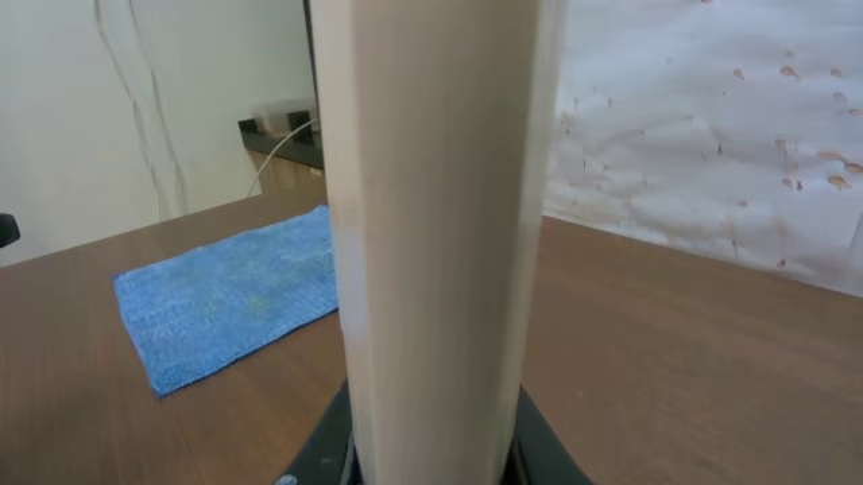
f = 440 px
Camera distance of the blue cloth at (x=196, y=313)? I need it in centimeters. 45.9 cm
